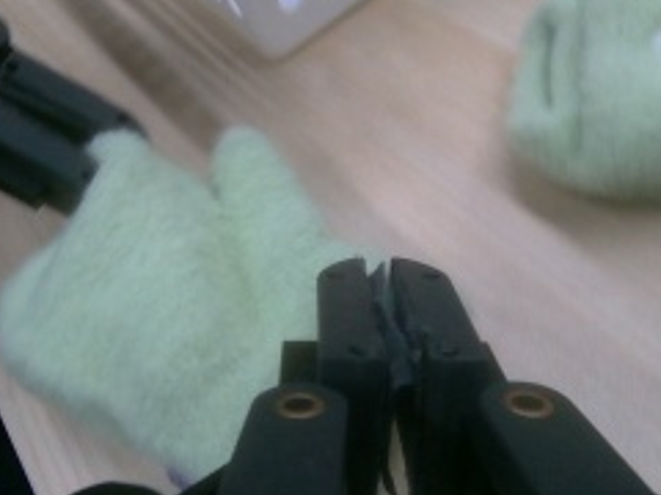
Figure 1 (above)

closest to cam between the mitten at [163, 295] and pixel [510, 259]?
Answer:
The mitten at [163, 295]
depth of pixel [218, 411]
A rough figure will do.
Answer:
0.10 metres
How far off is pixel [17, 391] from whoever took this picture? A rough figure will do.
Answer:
0.17 metres
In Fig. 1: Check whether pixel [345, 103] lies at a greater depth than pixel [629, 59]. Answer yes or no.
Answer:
Yes
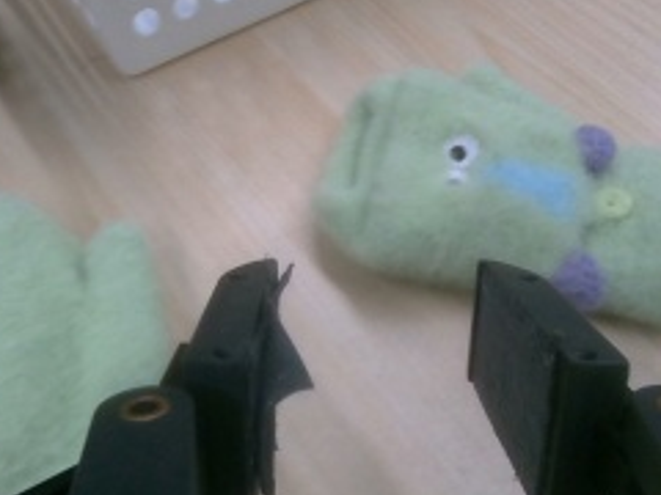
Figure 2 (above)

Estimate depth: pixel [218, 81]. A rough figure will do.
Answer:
0.22 metres
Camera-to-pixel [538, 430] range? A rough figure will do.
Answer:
0.08 metres
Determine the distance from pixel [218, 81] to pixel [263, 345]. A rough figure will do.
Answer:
0.16 metres
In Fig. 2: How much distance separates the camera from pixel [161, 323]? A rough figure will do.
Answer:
0.16 metres
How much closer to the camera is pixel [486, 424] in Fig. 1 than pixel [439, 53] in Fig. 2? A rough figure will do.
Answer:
0.16 metres
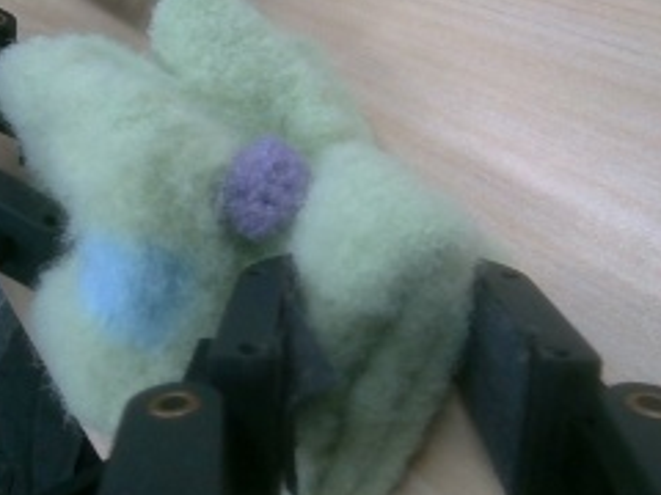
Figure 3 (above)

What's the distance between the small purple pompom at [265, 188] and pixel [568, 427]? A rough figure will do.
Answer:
0.06 metres
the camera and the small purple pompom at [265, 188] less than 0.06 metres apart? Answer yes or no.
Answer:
No
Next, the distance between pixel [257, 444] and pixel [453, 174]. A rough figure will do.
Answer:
0.08 metres
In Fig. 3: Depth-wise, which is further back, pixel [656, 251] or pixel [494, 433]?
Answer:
Pixel [656, 251]
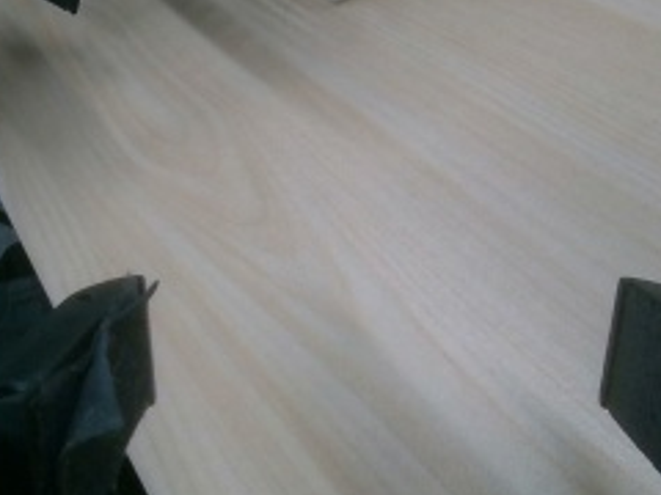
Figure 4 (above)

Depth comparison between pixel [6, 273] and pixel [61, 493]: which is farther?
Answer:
Pixel [6, 273]
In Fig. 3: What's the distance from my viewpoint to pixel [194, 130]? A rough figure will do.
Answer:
0.12 metres
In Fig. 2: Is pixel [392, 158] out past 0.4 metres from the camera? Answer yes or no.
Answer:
No
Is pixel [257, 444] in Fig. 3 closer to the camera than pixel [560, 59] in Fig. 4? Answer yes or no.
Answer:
Yes
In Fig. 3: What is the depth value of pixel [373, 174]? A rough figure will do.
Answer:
0.10 metres
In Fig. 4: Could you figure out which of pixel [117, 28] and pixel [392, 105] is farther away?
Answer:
Pixel [117, 28]
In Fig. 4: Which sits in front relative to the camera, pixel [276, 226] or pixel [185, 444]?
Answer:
Pixel [185, 444]
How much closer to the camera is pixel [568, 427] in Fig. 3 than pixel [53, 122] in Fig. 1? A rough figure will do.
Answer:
0.08 metres
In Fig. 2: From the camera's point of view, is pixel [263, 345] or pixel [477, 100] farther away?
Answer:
Pixel [477, 100]
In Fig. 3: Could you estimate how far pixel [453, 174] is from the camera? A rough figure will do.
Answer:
0.13 metres
